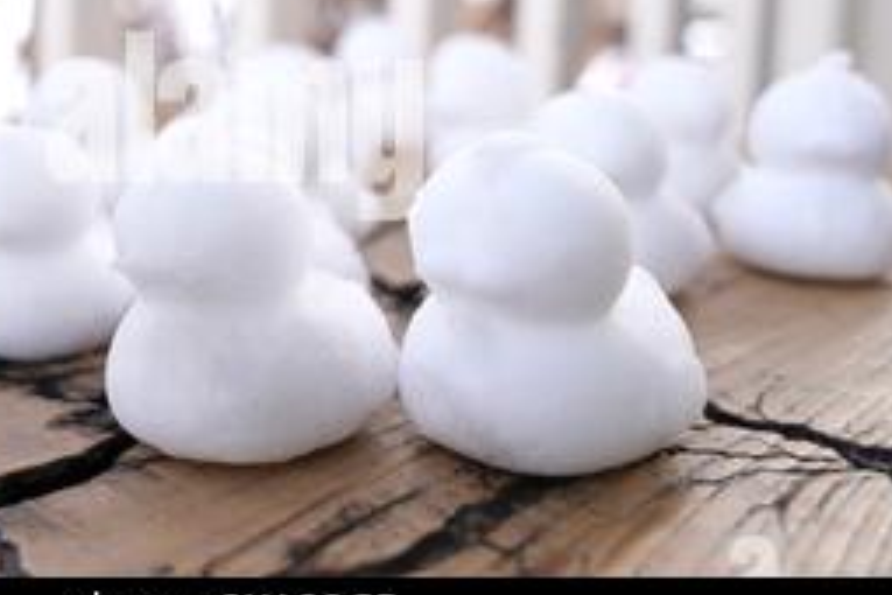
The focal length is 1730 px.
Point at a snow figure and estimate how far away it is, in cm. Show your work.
Location: (540, 320)
Edges: (466, 148), (606, 467)
Size in pixels = sqrt((606 - 466)**2 + (467 - 148)**2) = 348 px
Real size ~ 6.8 cm
Depth = focal length * real size / size in pixels = 1730 * 6.8 / 348 = 33.8 cm
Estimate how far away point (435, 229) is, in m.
0.343
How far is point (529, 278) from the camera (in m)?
0.333
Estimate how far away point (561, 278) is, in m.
0.334
